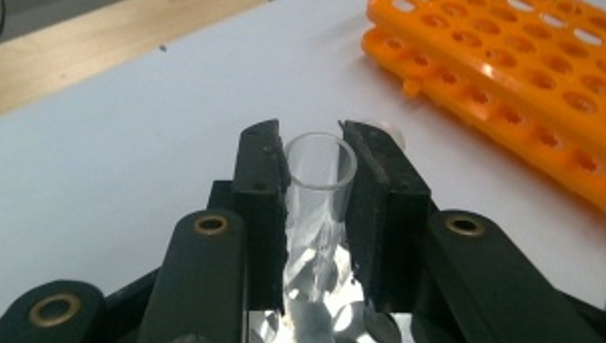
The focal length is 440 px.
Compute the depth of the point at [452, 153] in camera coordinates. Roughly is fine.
~0.27 m
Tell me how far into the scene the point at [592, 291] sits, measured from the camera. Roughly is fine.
~0.22 m
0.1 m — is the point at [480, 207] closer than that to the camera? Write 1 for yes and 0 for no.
0
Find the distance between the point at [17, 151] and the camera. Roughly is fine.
~0.23 m
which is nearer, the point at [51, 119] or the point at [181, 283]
the point at [181, 283]
